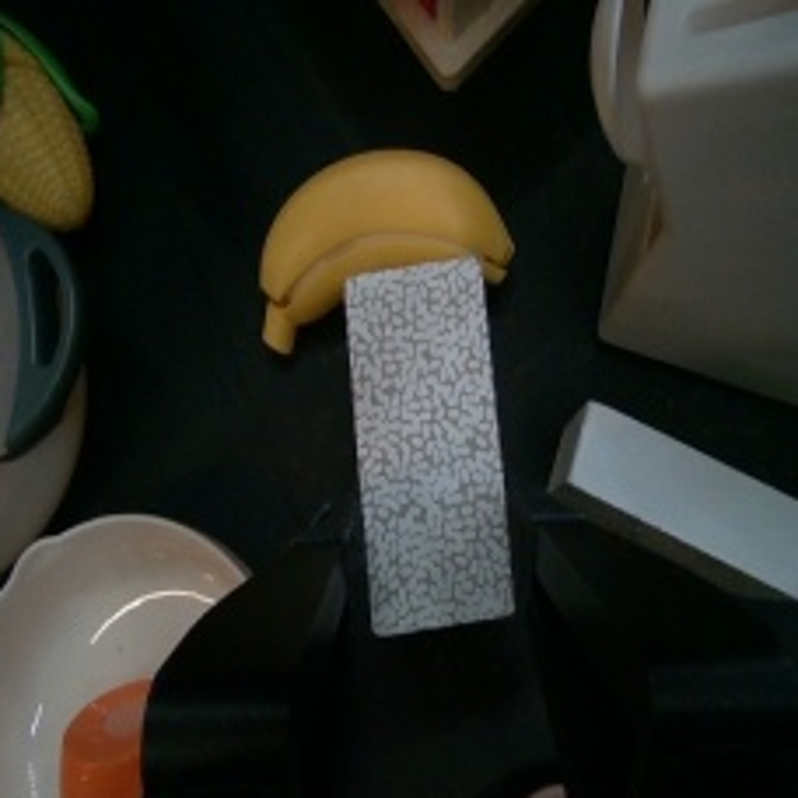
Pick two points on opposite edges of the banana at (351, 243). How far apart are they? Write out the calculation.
Physical size: about 8.4 cm
Edge pixels: (260, 274), (489, 197)
Size in the image = sqrt((489 - 260)^2 + (274 - 197)^2) = 242 px
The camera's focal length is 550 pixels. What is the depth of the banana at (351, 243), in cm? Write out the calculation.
Depth = focal length * physical size / size in the image = 550 * 8.4 / 242 = 19.1 cm
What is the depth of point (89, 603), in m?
0.20
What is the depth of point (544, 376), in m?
0.21
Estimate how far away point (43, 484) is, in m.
0.19
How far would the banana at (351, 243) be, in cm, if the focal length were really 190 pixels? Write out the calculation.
Depth = focal length * physical size / size in the image = 190 * 8.4 / 242 = 6.6 cm
